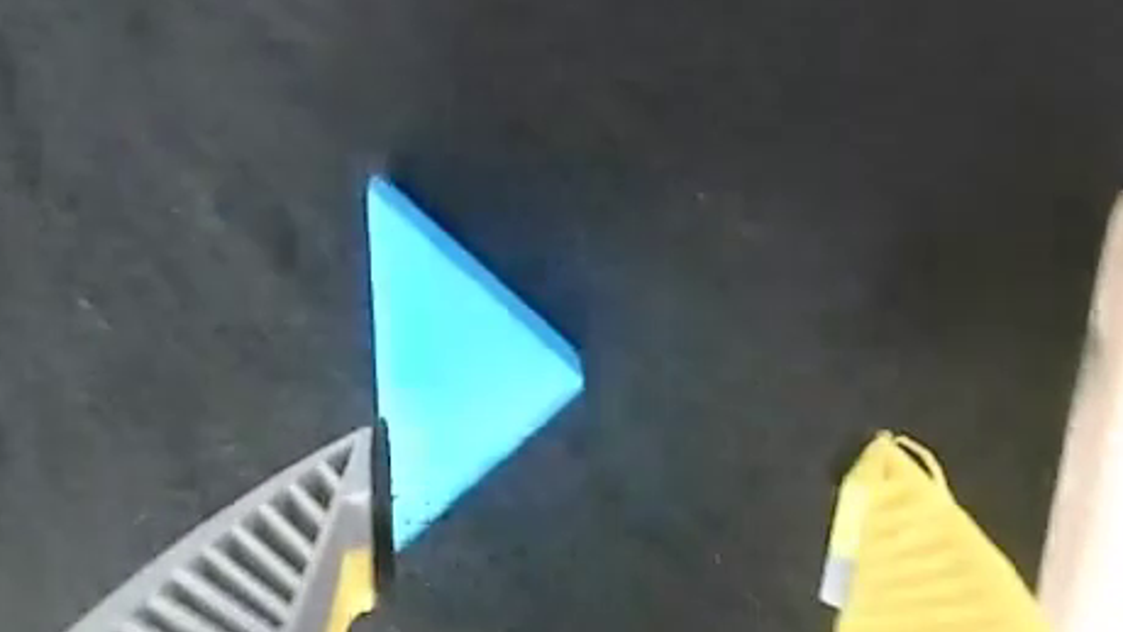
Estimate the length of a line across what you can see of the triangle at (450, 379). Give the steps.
True size ≈ 2.3 cm
Endpoints: (374, 382), (584, 376)
Size in pixels = √((584 − 374)² + (382 − 376)²) = 210 px
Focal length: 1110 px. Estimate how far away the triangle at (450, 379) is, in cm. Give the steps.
Distance from the camera = focal length × true size / size in pixels = 1110 × 2.3 / 210 = 12.2 cm
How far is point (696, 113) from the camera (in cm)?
11.9
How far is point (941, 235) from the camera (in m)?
0.125
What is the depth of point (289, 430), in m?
0.135
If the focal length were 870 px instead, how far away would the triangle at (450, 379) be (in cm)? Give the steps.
Distance from the camera = focal length × true size / size in pixels = 870 × 2.3 / 210 = 9.5 cm
